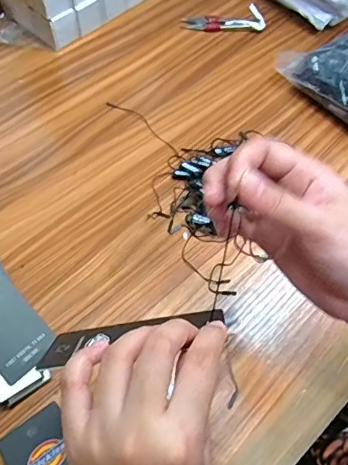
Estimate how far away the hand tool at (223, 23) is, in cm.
62.4
